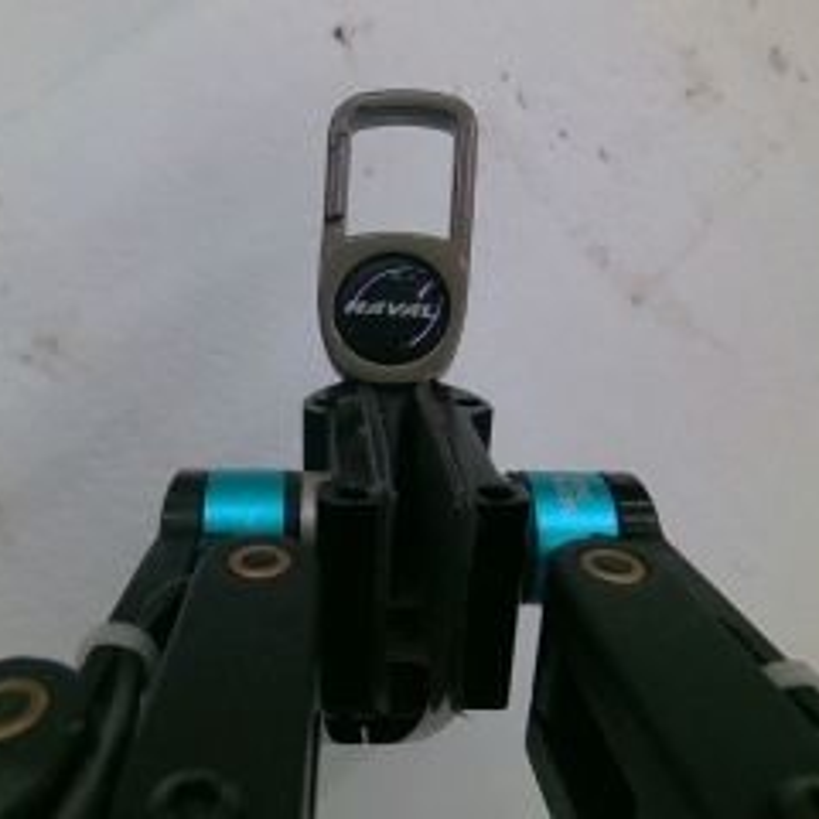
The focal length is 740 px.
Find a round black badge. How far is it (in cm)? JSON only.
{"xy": [390, 312], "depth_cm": 12.2}
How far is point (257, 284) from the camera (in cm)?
20.8
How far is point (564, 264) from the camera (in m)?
0.221
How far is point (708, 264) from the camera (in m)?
0.228
